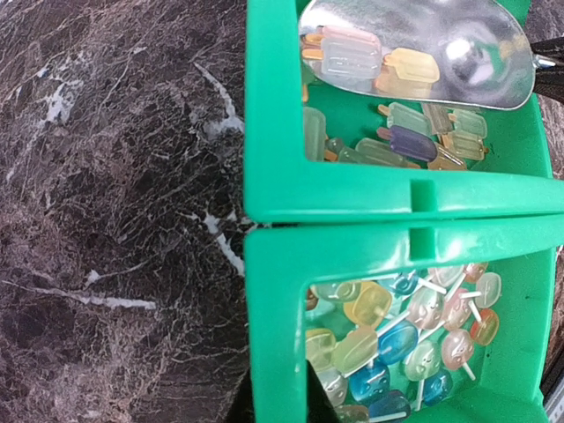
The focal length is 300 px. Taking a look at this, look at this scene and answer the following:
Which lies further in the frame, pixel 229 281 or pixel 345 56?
pixel 229 281

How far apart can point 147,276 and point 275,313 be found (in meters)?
0.129

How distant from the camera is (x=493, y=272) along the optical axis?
5.56 inches

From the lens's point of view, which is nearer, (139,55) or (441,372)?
(441,372)

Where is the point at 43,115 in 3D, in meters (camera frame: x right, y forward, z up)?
(-0.151, 0.151, 0.063)

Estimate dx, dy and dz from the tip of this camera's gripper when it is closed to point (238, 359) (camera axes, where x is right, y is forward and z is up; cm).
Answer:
(-2.3, 6.9, -3.2)

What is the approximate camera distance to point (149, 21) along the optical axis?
0.162 m

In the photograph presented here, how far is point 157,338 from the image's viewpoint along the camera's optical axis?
15.6 cm

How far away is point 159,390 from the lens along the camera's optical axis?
0.154m

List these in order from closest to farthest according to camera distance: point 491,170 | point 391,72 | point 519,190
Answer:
point 519,190 → point 391,72 → point 491,170

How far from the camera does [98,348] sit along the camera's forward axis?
15.1cm

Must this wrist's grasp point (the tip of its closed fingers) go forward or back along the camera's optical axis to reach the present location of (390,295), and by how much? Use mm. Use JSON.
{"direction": "forward", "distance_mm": 36}

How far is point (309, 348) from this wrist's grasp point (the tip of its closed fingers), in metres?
0.031

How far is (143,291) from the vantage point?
15.6 centimetres

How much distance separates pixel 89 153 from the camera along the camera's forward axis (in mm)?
155

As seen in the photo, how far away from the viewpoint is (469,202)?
5.8cm

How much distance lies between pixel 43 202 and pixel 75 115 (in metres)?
0.057

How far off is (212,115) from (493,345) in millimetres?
219

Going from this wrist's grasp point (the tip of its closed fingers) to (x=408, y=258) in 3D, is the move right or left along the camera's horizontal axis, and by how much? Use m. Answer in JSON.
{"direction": "right", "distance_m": 0.024}

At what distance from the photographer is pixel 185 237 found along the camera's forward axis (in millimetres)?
161

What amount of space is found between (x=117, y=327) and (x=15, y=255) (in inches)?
3.40

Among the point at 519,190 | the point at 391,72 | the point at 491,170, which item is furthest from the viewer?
the point at 491,170

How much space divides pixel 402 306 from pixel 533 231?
0.078 m

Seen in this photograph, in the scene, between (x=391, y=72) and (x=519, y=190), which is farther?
(x=391, y=72)

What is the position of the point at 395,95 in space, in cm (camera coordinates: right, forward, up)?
(5.4, 12.2, 5.3)

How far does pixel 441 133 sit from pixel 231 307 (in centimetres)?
15.0

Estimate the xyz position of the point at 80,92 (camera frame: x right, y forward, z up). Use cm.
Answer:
(-12.3, 15.5, 7.7)
